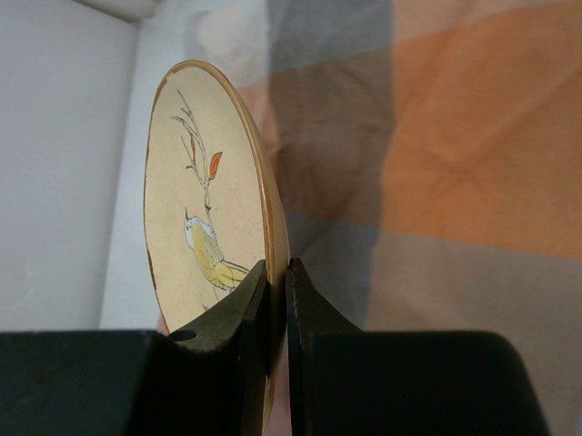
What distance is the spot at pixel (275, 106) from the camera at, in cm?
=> Approximately 27.6 centimetres.
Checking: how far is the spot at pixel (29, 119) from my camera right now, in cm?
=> Approximately 57.2 centimetres.
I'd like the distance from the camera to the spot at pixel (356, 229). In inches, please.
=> Approximately 8.4 inches.
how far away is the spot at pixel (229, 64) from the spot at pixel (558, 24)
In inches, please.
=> Approximately 9.5 inches.
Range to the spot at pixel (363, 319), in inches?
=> Approximately 8.1 inches.
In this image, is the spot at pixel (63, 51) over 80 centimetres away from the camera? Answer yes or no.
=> No.
